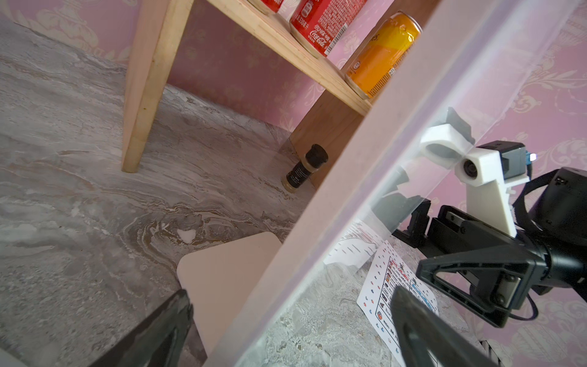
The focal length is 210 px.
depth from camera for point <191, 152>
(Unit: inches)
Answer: roughly 13.1 in
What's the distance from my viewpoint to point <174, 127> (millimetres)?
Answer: roughly 344 mm
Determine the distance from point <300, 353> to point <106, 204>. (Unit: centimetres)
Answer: roughly 26.5 cm
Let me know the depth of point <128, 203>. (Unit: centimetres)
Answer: roughly 22.7 cm
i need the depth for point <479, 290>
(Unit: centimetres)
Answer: roughly 18.4 cm
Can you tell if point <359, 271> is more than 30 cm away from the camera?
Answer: yes
